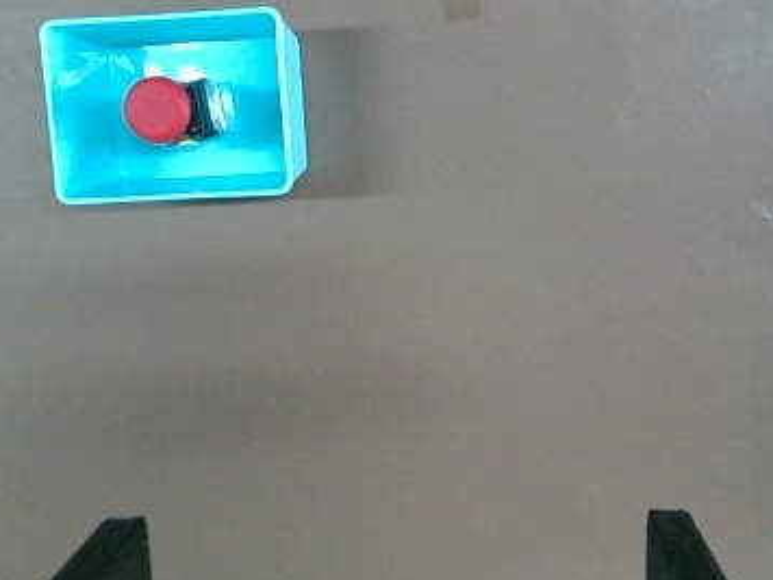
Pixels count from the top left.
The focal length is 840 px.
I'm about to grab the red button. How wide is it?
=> roughly 3.7 cm
